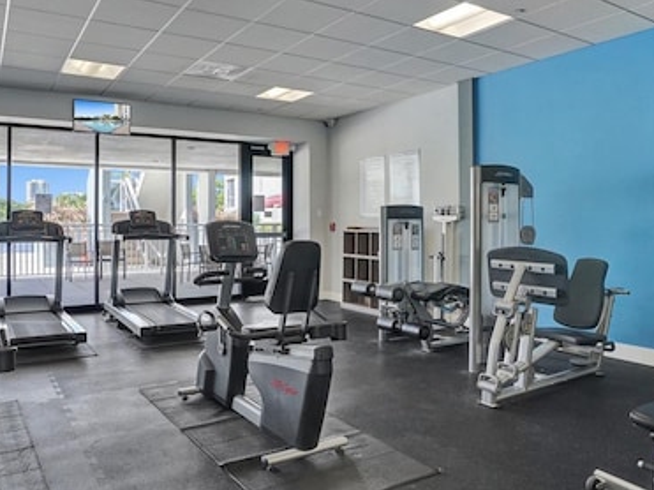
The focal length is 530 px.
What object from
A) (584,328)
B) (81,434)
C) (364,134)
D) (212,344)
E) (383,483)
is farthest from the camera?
(364,134)

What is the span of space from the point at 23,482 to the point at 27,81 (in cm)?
529

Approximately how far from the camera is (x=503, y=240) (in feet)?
16.7

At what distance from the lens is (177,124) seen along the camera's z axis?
25.2ft

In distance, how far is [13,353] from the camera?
2.71 metres

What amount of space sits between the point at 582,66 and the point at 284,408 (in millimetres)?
4714

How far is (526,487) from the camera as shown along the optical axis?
110 inches

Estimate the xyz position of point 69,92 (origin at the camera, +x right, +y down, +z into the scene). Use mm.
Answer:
(-3465, -2055, 6860)

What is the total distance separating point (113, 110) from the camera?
696cm

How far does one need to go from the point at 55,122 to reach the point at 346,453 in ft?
19.8

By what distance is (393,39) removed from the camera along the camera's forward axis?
5123mm

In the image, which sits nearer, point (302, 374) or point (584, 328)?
point (302, 374)

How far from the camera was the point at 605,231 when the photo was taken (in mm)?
5455

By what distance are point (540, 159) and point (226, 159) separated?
5124 millimetres

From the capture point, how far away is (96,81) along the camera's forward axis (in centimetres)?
640

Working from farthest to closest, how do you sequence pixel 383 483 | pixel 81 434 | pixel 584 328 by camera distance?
pixel 584 328 > pixel 81 434 > pixel 383 483

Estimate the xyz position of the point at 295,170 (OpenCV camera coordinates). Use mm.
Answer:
(-583, -1358, 9444)

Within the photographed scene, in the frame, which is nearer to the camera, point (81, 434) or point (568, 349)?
point (81, 434)

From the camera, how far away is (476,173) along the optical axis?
4.58 metres

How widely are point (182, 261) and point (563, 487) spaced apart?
7847 millimetres

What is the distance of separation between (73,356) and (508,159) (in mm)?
5233

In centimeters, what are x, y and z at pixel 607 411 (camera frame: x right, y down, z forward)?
(198, 117, 394)

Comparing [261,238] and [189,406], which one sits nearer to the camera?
[189,406]
